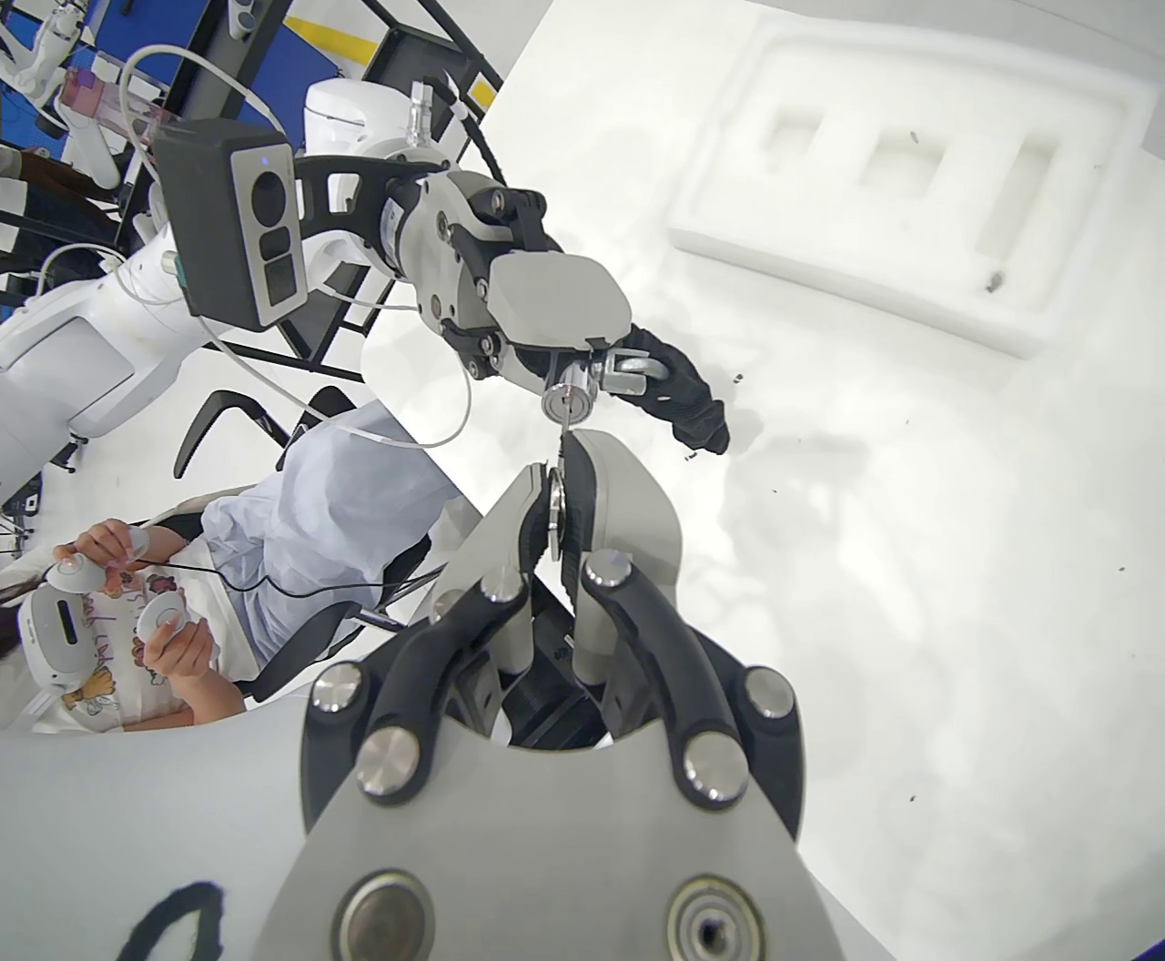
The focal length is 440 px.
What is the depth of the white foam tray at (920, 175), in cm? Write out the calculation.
True span ≈ 21.2 cm
Edge pixels: (866, 303), (951, 34)
Apparent span = √((951 - 866)² + (303 - 34)²) = 282 px
Depth = focal length · true span / apparent span = 440 · 21.2 / 282 = 33.1 cm
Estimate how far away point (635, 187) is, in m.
0.455
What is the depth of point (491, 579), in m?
0.086
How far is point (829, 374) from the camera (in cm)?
36.4
